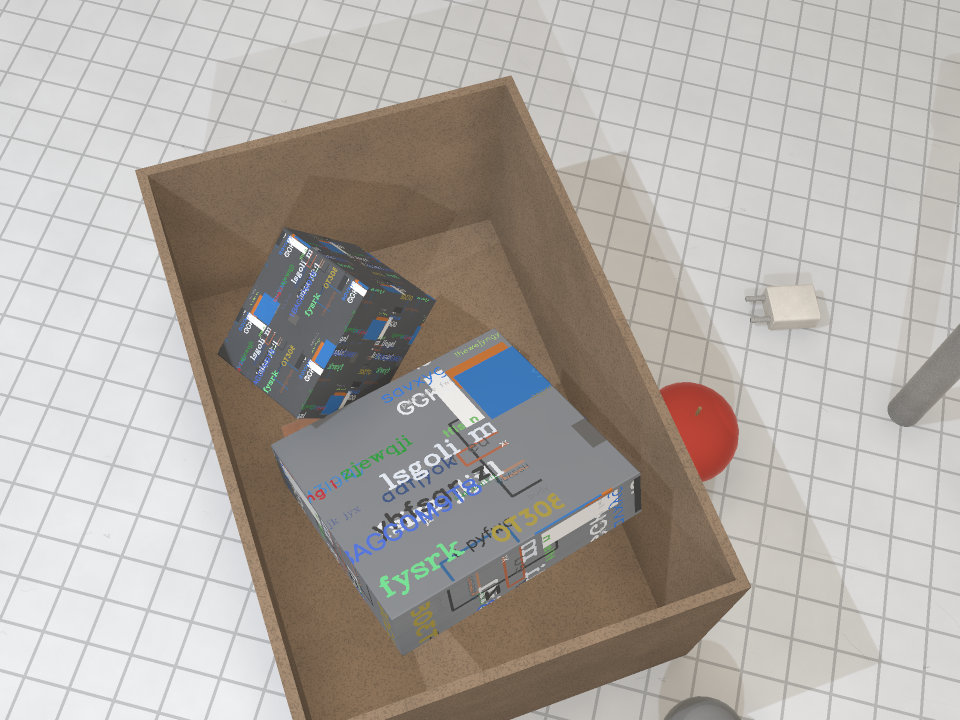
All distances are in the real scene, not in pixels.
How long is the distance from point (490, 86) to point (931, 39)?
0.496 m

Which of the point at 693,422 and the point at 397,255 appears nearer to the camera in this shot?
the point at 693,422

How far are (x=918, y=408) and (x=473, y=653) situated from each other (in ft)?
1.221

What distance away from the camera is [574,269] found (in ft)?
2.558

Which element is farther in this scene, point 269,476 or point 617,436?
point 269,476

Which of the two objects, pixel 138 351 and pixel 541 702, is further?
pixel 138 351

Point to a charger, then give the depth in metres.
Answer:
[788,307], 0.918 metres

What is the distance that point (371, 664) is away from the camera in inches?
31.20

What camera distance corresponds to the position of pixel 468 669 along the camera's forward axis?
0.795 m

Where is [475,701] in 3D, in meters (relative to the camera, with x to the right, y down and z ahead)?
(-0.003, 0.193, 0.668)

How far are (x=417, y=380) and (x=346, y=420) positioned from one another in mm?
53

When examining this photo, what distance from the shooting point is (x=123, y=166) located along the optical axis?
96.3 cm

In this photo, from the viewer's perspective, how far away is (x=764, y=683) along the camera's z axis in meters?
0.805

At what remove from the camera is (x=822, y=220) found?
97.8 cm

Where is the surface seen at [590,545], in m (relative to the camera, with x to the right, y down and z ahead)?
(0.079, 0.132, 0.838)

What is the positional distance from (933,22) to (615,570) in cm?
61.4

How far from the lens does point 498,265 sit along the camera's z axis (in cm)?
93.7

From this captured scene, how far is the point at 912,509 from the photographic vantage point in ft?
2.847
